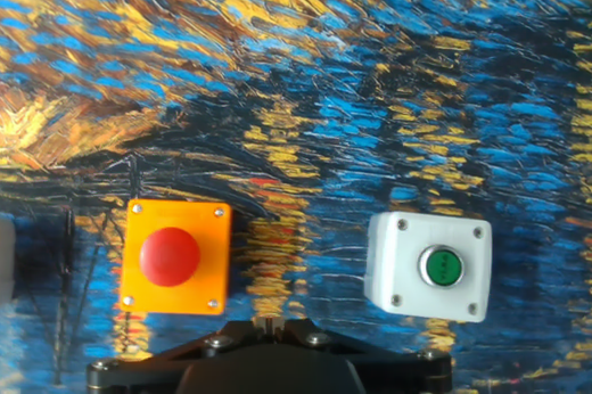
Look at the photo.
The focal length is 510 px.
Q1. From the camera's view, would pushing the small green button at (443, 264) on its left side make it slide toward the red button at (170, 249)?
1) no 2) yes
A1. 1

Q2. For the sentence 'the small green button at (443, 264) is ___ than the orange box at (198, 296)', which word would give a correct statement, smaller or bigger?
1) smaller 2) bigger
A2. 1

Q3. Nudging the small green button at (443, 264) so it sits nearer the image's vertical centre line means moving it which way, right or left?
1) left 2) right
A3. 1

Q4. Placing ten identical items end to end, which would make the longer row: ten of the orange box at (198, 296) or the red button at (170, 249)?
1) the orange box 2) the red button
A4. 1

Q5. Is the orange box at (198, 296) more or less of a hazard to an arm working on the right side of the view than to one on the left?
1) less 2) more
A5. 1

